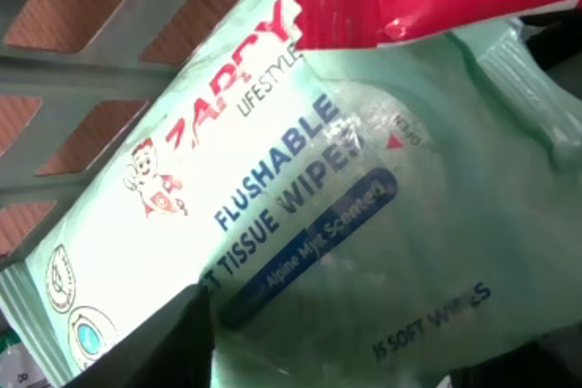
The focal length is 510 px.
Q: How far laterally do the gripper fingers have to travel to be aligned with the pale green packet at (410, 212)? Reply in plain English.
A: Just about 1.2 cm to the right.
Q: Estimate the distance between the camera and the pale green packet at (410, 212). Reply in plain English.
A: Around 6.8 cm.
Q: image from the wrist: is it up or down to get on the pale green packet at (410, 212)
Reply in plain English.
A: The gripper should go up.
